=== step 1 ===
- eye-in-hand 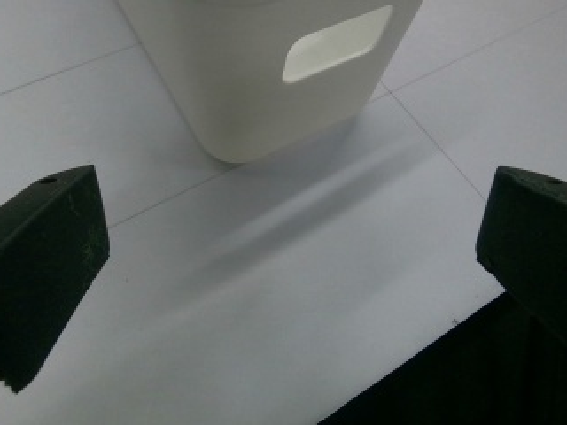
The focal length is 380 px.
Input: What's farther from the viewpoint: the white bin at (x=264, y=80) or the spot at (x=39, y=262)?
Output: The white bin at (x=264, y=80).
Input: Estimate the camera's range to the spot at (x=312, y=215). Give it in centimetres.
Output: 17.0 cm.
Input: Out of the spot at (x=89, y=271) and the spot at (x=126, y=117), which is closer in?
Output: The spot at (x=89, y=271).
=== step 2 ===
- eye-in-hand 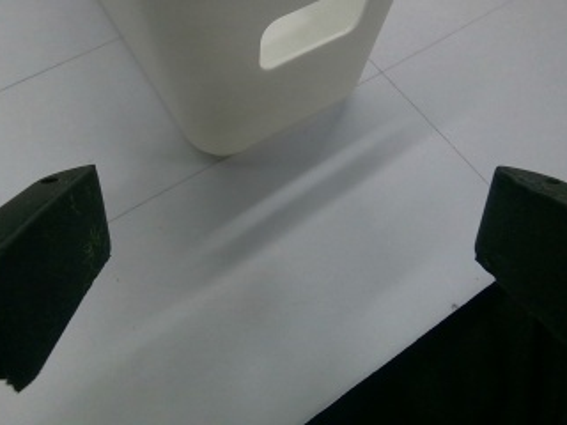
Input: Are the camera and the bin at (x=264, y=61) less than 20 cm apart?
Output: Yep.
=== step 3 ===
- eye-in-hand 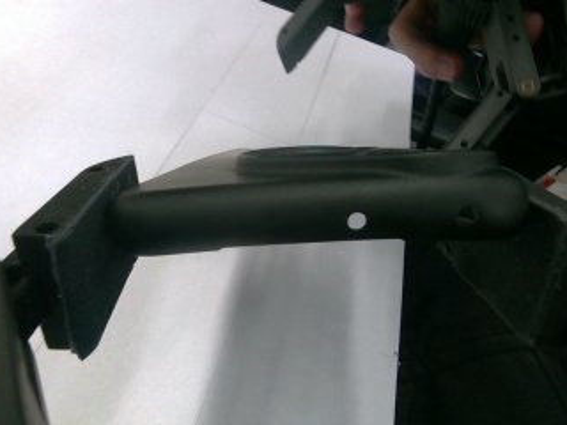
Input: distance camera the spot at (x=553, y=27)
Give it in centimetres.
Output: 18.0 cm.
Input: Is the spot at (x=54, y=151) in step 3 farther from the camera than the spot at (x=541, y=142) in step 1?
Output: Yep.
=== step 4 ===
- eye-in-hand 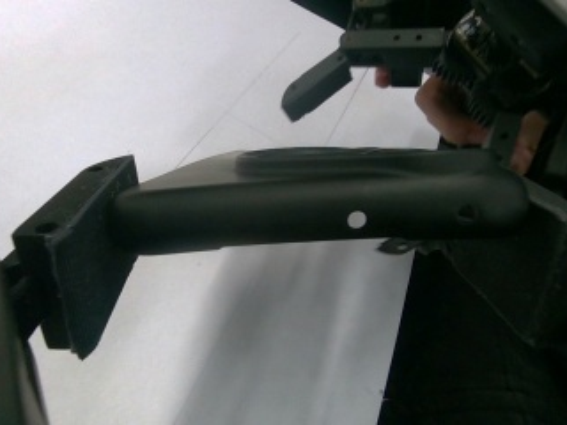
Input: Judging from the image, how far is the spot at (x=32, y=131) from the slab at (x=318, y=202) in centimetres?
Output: 27.0 cm.
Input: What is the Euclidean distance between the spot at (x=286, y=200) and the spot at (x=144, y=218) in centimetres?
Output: 3.1 cm.
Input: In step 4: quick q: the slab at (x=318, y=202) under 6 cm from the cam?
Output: Nope.
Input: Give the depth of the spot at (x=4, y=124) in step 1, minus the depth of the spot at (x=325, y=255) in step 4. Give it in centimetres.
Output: -11.9 cm.
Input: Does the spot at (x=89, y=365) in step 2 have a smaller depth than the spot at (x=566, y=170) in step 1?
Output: Yep.
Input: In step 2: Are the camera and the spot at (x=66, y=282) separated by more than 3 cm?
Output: Yep.
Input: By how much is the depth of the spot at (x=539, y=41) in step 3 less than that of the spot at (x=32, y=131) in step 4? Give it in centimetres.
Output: 7.9 cm.
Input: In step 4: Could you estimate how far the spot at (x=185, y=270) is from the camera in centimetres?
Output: 24.8 cm.
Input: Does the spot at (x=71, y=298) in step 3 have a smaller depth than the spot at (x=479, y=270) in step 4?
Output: Yep.
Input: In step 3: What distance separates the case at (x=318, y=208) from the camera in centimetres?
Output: 7.7 cm.
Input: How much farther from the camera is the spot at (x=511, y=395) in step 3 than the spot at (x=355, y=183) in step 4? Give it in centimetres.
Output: 15.2 cm.
